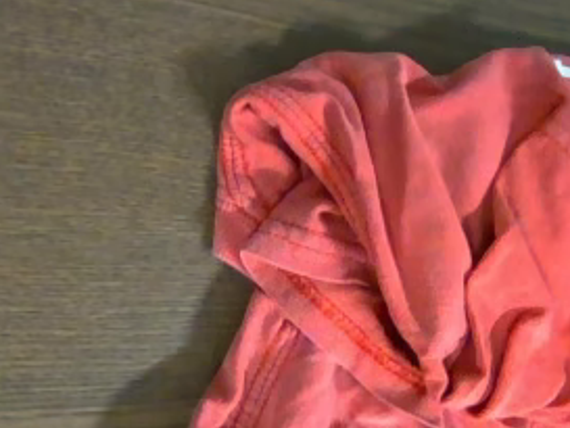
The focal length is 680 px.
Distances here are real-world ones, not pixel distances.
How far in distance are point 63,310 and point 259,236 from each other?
0.068 meters

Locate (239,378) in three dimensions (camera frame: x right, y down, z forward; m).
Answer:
(-0.015, 0.054, 0.221)

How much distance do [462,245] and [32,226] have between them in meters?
0.137

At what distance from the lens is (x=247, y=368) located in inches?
8.81

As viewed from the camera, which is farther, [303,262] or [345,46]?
[345,46]

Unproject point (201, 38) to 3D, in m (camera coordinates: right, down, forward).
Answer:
(-0.029, -0.061, 0.239)

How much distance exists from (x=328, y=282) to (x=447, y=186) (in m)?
0.052

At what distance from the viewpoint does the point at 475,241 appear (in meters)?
0.234

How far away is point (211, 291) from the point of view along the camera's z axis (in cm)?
23.5

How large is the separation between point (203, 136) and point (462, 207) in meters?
0.092

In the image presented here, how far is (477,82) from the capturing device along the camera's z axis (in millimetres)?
232

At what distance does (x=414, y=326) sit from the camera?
21.2 cm

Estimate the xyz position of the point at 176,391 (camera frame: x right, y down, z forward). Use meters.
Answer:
(-0.037, 0.061, 0.229)

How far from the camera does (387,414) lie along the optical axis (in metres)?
0.226

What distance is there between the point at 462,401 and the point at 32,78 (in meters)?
0.175

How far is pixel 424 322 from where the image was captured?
0.695 feet

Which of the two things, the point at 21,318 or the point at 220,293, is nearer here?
the point at 21,318

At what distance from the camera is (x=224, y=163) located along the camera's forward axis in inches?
9.04

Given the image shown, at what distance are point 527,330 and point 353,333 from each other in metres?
0.061

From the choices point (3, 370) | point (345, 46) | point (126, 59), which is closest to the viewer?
point (3, 370)

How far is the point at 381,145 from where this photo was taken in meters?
0.216

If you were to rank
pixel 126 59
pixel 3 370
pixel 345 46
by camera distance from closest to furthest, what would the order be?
pixel 3 370 < pixel 126 59 < pixel 345 46
